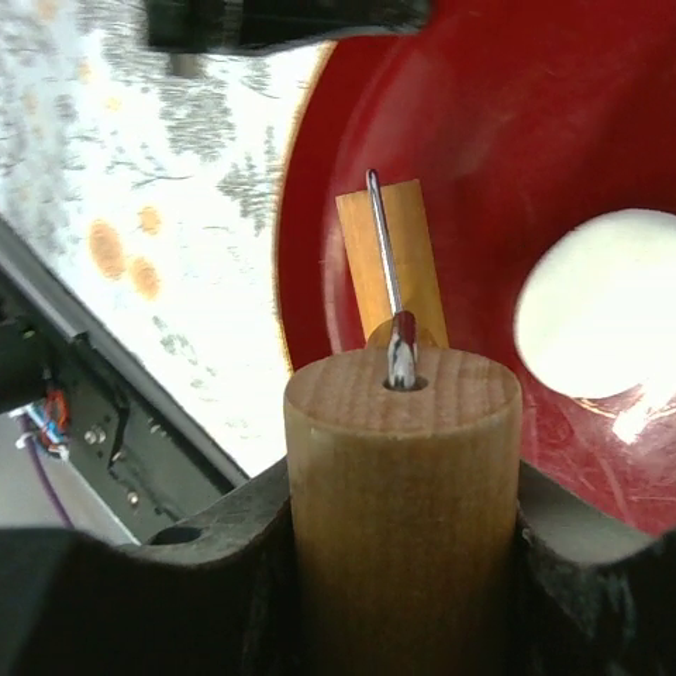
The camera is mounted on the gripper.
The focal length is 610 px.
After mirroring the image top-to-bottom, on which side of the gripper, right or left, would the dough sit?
right

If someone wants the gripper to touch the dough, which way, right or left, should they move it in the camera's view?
right

